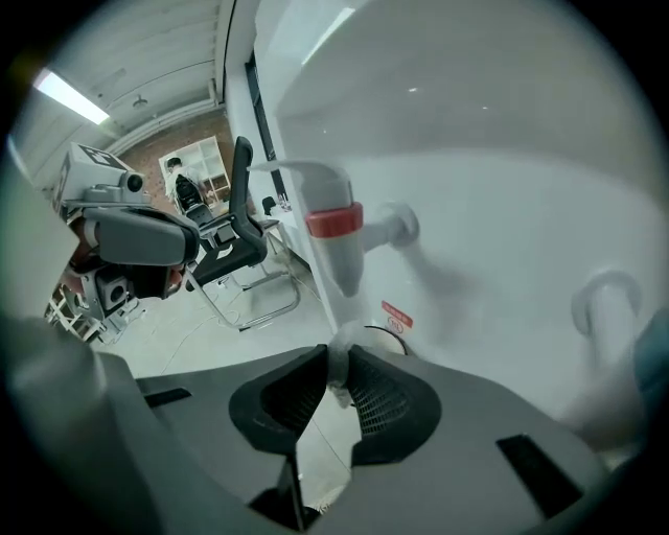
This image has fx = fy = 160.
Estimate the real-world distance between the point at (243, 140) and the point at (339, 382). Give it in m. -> 0.885m
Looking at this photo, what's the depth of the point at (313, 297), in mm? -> 1046mm
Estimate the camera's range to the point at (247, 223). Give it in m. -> 0.790m
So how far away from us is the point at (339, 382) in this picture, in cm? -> 7.8cm
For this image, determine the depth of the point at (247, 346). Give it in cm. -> 79.7cm
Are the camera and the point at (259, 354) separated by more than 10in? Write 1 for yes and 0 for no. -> 1
